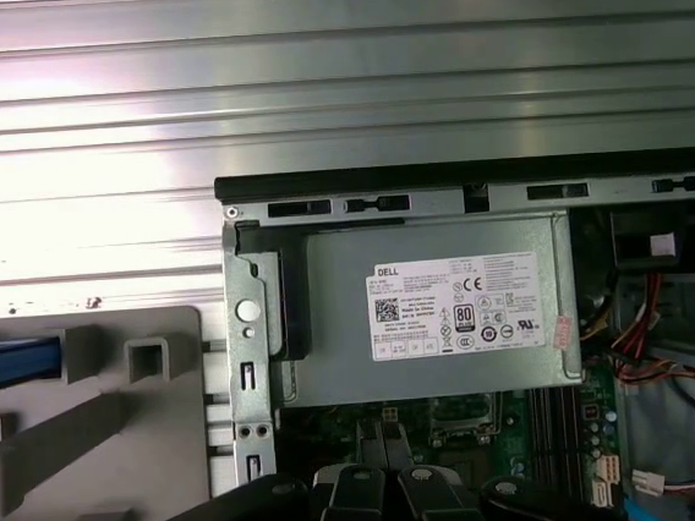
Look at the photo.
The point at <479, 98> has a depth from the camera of 0.383 meters.
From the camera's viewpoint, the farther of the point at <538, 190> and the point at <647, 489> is the point at <647, 489>.
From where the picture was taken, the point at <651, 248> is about 0.224 meters away.
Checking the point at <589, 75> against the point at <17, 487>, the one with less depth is the point at <17, 487>.
